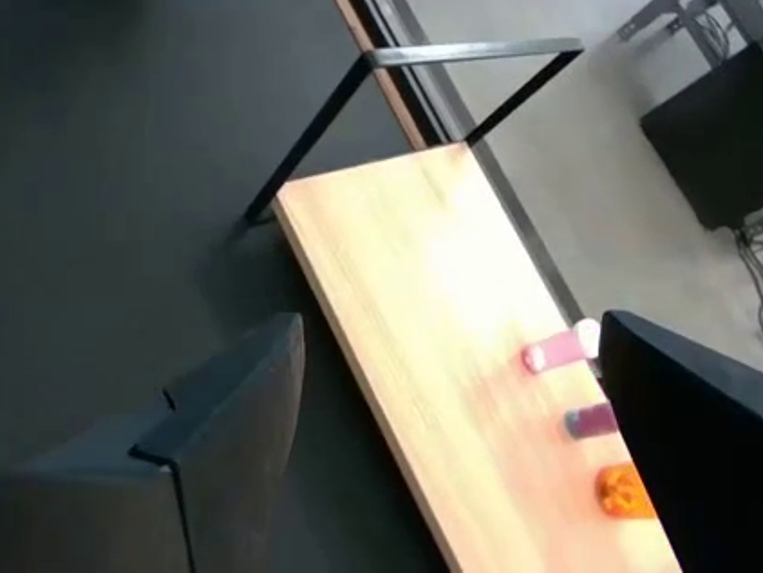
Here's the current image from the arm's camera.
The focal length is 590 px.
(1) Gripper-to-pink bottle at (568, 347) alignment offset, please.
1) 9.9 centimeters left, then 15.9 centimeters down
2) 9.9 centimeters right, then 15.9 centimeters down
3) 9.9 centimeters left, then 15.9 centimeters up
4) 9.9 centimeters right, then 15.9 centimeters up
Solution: 2
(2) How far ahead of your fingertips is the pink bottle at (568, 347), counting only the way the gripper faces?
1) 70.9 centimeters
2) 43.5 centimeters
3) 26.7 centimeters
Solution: 3
